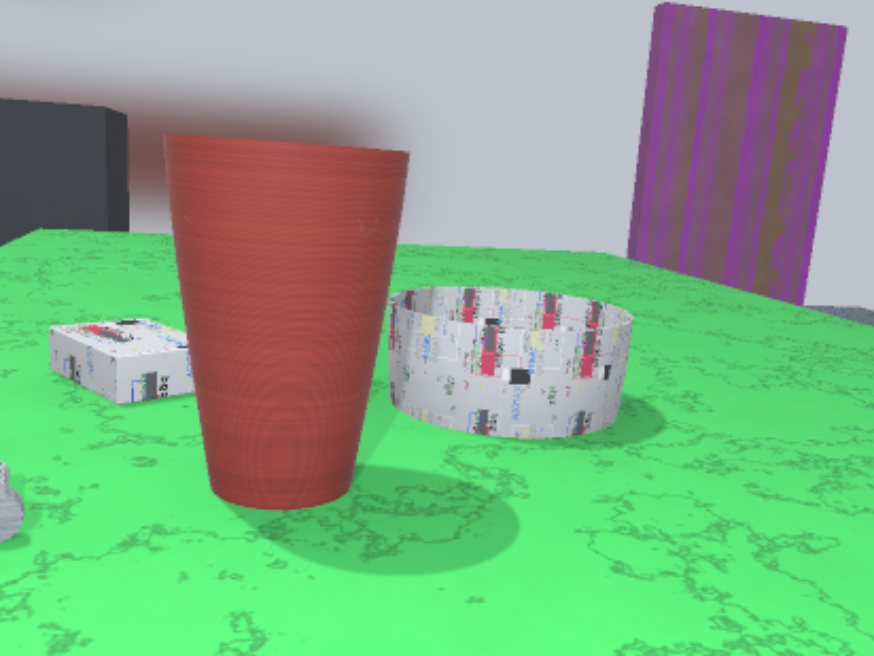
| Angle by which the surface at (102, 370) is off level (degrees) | 90 deg |
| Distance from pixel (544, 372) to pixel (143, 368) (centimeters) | 21 cm |
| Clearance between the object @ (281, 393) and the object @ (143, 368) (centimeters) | 10 cm |
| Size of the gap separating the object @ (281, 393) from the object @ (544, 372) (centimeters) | 7 cm |
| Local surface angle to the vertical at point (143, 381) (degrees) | 0 deg |
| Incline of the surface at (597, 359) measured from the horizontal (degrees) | 89 deg |
